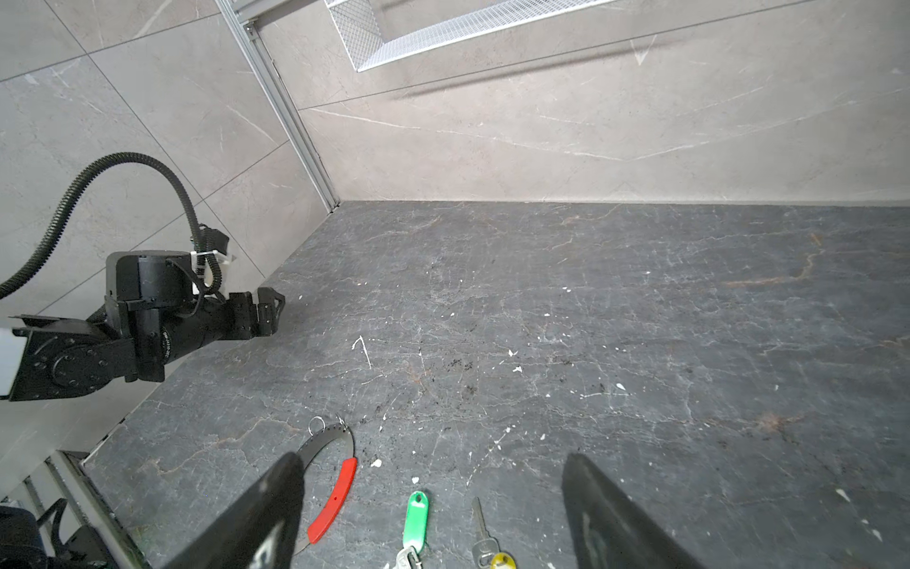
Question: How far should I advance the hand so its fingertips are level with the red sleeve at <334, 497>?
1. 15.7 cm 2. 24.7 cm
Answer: 1

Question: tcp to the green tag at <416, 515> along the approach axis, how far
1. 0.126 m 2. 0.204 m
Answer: 1

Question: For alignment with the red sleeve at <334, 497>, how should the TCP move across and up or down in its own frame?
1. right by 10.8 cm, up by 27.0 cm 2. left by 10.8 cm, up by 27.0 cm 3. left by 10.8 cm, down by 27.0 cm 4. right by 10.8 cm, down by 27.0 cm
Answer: 3

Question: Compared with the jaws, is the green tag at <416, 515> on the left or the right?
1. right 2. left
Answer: 2

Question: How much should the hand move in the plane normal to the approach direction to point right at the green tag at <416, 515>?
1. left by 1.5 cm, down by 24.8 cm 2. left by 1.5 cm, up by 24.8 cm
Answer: 1

